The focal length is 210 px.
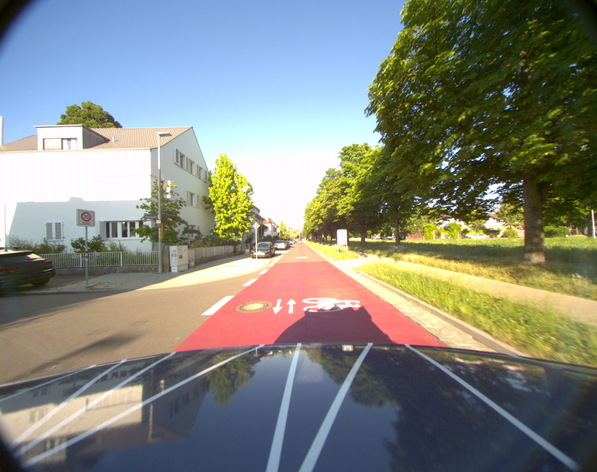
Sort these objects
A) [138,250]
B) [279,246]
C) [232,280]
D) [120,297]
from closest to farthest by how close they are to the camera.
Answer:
1. [120,297]
2. [232,280]
3. [138,250]
4. [279,246]

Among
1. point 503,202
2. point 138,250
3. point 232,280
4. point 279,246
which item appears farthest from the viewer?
point 279,246

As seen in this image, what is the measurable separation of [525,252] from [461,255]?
8.07 m

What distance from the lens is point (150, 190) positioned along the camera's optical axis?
1357 centimetres

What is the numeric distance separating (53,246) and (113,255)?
6697mm

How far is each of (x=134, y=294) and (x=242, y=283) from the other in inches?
154

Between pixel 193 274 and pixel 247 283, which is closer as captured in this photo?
pixel 247 283

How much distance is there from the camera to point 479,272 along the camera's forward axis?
835 centimetres

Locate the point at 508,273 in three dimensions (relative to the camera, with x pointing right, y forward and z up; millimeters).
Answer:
(7403, 7438, -1247)

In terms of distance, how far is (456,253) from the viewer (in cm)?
1627

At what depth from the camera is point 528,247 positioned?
7.63 metres

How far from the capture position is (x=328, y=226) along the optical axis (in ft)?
159

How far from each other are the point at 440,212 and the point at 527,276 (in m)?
6.51

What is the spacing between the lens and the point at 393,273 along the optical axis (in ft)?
28.0

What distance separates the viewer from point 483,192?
8893 mm

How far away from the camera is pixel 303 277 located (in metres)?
9.44

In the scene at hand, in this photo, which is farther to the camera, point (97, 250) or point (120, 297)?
point (97, 250)

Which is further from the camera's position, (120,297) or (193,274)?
(193,274)

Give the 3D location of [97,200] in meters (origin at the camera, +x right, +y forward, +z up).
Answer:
(-12.99, 13.43, 2.41)

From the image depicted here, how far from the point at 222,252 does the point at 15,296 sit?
11.5 meters

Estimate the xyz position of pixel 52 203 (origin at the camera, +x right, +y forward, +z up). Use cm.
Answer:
(-1584, 1342, 222)

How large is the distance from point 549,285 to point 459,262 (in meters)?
5.16

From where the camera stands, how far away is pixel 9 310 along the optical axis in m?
6.17
